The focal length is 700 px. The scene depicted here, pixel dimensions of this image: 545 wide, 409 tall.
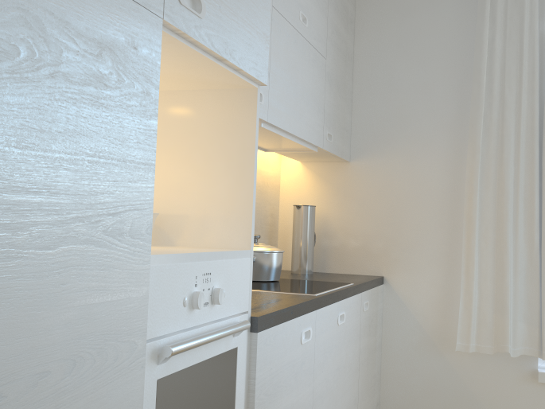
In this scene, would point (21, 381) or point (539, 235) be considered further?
point (539, 235)

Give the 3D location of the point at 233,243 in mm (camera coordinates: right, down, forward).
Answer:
(-101, 102, 1826)

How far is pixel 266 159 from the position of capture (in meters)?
3.68

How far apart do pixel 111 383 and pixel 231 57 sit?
78cm

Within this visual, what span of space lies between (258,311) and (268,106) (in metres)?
0.84

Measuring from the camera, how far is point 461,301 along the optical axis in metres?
3.52

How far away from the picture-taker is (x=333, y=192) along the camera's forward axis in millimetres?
3821

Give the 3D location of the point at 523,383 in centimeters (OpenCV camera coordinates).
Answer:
(122, 87, 349)

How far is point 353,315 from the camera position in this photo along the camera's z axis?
2992 mm

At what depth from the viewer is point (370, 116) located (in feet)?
12.4

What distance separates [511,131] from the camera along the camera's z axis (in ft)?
11.4

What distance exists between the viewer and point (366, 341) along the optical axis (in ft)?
10.8

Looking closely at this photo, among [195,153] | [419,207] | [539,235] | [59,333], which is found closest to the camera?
[59,333]

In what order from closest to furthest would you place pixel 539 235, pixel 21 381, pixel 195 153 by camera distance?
1. pixel 21 381
2. pixel 195 153
3. pixel 539 235

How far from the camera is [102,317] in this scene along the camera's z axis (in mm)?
1105

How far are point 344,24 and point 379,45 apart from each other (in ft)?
0.97

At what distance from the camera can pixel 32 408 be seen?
0.95m

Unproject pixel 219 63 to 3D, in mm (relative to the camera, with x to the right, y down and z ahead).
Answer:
(-119, -319, 1579)

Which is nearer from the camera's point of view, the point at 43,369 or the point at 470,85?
the point at 43,369

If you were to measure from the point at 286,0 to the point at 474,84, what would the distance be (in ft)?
4.38

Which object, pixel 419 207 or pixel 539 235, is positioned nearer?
pixel 539 235

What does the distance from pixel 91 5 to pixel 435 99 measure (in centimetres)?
287

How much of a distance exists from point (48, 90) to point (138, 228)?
329 mm
